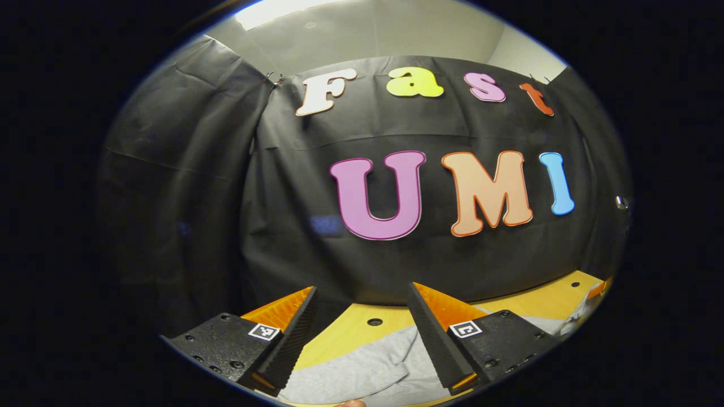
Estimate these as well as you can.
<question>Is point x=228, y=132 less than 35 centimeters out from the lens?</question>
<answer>No</answer>
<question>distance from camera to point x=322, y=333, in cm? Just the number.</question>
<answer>40.9</answer>
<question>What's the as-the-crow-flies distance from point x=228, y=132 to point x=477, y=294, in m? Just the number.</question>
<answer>1.138</answer>
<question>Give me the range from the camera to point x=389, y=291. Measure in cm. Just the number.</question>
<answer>56.2</answer>
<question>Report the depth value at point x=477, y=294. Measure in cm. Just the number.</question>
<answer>49.0</answer>
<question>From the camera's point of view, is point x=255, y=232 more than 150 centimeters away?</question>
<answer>No</answer>
